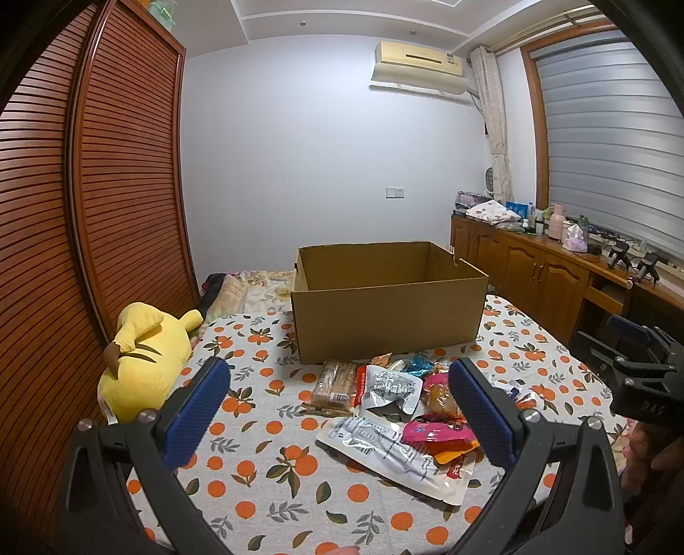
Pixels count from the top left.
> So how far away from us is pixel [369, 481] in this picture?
Roughly 0.20 metres
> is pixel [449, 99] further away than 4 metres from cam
No
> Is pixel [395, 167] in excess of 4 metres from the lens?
No
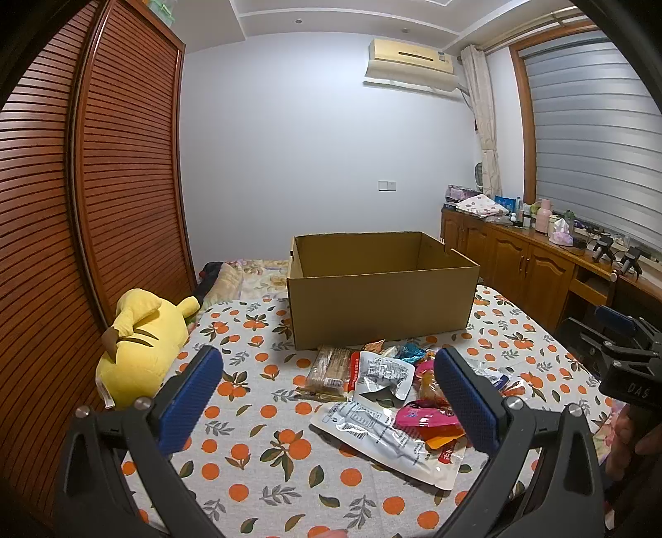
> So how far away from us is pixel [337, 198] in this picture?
Roughly 2.18 metres
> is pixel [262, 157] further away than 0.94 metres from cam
Yes
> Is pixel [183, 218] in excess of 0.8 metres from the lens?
Yes
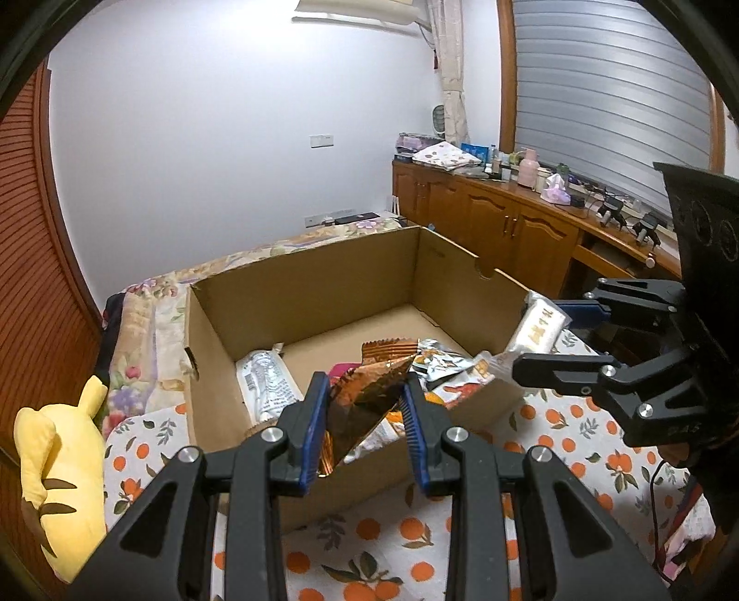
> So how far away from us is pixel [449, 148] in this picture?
Roughly 1.71 metres
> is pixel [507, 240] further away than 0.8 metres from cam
Yes
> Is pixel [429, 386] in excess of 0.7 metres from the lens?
No
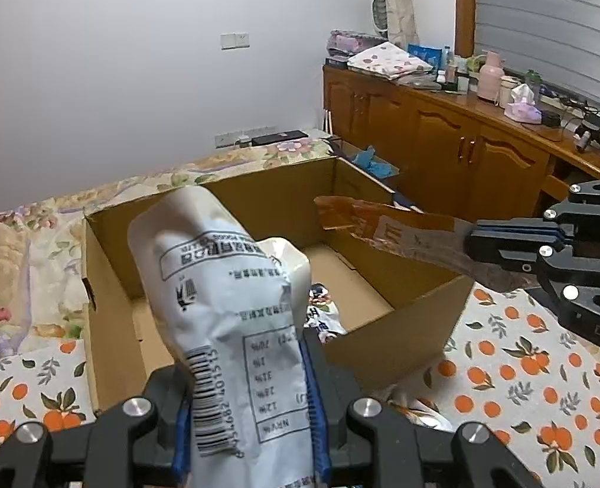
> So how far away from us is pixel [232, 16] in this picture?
Roughly 1.73 metres
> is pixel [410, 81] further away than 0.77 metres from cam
Yes
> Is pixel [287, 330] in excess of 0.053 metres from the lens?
Yes
